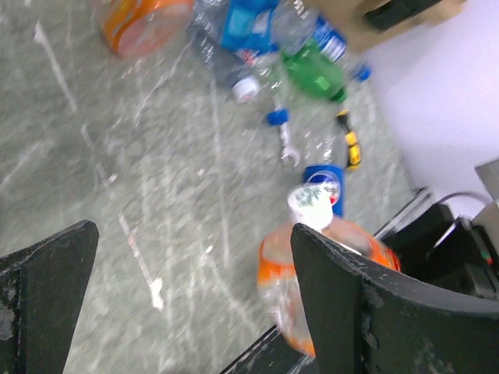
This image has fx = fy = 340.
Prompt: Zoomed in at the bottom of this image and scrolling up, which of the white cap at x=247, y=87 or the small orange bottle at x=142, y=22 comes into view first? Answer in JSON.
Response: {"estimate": "the white cap"}

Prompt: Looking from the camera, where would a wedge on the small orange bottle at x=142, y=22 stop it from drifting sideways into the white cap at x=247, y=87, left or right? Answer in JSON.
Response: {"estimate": "right"}

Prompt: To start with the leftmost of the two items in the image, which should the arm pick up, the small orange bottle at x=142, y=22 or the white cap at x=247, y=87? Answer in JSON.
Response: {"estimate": "the small orange bottle"}

